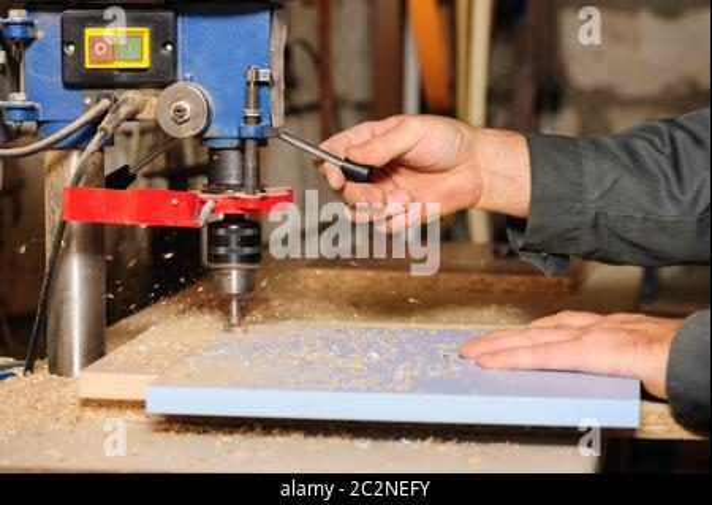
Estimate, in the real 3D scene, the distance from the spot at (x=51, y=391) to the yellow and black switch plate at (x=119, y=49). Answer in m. ~0.313 m
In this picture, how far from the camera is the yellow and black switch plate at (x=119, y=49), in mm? Roughly 1490 mm from the viewpoint.
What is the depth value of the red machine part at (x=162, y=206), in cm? The depth is 144.7 cm.
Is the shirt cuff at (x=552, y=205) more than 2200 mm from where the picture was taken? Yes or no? no
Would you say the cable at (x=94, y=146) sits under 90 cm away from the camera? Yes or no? no
